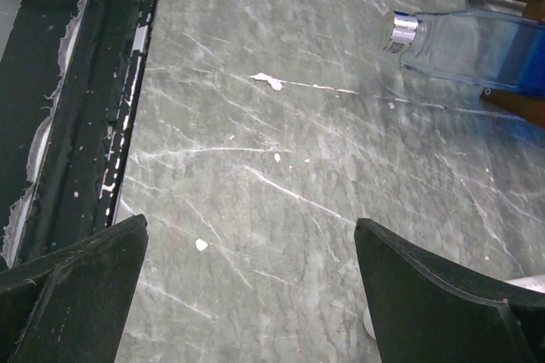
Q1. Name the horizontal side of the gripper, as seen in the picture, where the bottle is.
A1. Right

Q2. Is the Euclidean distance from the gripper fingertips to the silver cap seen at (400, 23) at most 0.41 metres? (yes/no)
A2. Yes

